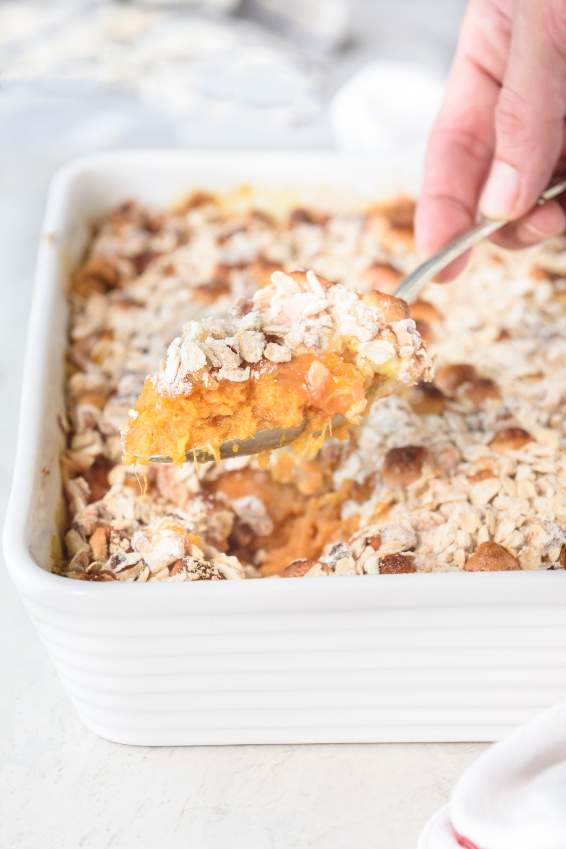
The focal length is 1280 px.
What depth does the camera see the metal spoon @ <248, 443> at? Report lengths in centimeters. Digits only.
40.8
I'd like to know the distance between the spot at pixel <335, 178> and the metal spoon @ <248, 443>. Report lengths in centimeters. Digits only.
18.8
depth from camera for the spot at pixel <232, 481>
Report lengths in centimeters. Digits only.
44.8
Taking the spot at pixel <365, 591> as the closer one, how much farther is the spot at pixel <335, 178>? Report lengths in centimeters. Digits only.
18.8
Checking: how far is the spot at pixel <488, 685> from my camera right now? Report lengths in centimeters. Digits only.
39.5
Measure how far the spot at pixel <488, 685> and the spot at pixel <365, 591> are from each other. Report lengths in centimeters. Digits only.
5.8
